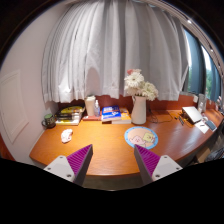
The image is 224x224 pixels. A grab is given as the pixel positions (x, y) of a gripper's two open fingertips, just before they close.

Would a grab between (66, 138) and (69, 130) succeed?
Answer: No

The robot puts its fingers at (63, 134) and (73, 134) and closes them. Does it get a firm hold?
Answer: Yes

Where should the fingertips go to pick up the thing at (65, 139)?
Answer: [[60, 136], [72, 137]]

